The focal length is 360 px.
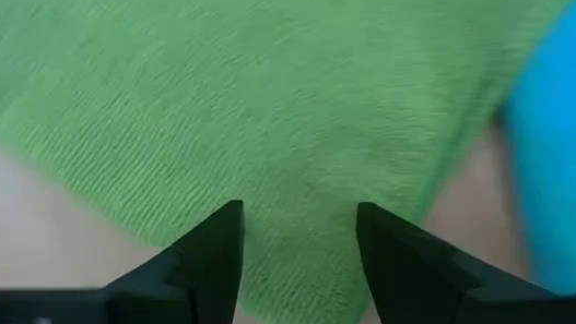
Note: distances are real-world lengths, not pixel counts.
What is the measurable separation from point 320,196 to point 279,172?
0.016 metres

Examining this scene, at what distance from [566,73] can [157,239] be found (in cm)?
14.5

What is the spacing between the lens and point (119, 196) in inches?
4.92

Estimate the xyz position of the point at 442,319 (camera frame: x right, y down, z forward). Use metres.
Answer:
(0.028, 0.028, 0.065)

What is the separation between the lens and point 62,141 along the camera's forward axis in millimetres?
130

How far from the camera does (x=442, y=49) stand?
0.127 m

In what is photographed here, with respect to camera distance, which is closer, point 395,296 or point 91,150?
point 395,296

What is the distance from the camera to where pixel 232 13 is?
0.135 metres

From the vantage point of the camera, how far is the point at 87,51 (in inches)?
5.34

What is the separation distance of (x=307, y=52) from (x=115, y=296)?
0.113 m

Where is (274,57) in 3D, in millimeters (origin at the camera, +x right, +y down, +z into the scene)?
(-5, -39, 131)

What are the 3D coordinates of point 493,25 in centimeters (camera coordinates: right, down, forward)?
(7.1, -4.7, 12.5)

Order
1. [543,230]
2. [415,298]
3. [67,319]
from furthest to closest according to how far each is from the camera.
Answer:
[543,230], [415,298], [67,319]

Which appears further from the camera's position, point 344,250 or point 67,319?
point 344,250

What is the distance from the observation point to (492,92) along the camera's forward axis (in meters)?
0.123

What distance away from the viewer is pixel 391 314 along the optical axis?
0.276 ft

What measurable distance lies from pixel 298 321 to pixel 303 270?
0.017m

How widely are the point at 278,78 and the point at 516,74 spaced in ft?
0.262

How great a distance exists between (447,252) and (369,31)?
87 mm

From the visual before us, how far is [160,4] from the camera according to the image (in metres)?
0.137

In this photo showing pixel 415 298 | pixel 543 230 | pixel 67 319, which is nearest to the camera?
pixel 67 319

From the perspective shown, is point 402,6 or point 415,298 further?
point 402,6

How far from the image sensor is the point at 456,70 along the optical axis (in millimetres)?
125
